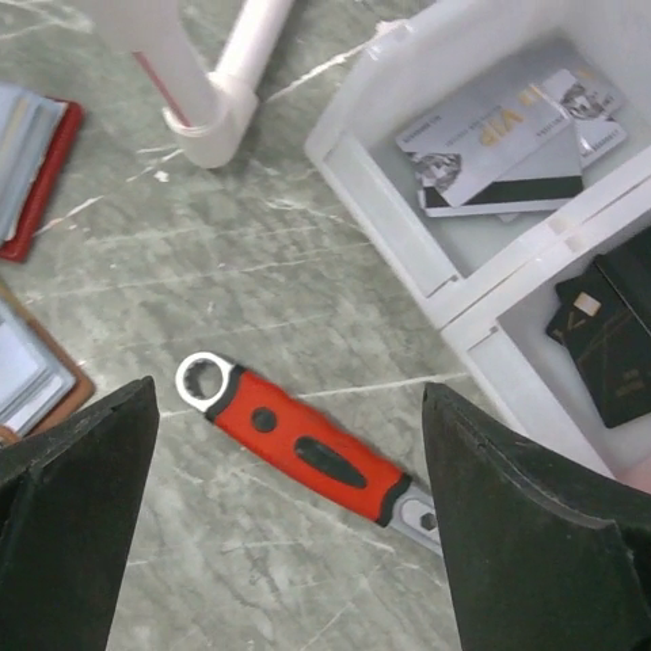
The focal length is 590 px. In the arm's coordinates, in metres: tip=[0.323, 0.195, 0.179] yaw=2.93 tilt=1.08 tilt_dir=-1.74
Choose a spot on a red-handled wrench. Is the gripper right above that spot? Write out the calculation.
Red-handled wrench: at (305, 446)
Going straight down, the gripper lands at: (328, 421)
Error right in the image: about -0.011 m
Error up in the image: about -0.013 m
Image right, in the arm's axes = (cos(yaw), sin(yaw)) = (cos(2.93), sin(2.93)) = (-0.978, 0.210)
Image up, in the arm's axes = (-sin(yaw), cos(yaw)) = (-0.210, -0.978)
Move = error right * image right + error up * image up = -0.011 * (-0.978, 0.210) + (-0.013) * (-0.210, -0.978) = (0.013, 0.010) m
New position = tip + move = (0.323, 0.195) + (0.013, 0.010) = (0.336, 0.205) m
Distance to move = sqrt(0.013^2 + 0.010^2) = 0.016 m
Lined up (within 0.02 m)? 0.016 < 0.02, so yes
